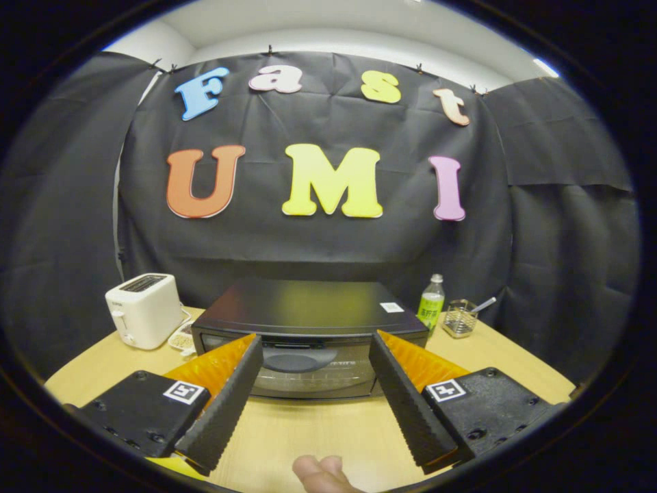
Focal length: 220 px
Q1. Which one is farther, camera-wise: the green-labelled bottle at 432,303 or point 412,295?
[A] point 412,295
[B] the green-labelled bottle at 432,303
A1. A

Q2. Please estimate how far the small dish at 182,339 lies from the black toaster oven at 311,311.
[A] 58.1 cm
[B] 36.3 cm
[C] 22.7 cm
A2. B

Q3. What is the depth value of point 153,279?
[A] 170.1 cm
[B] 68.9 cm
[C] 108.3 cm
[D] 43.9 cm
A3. D

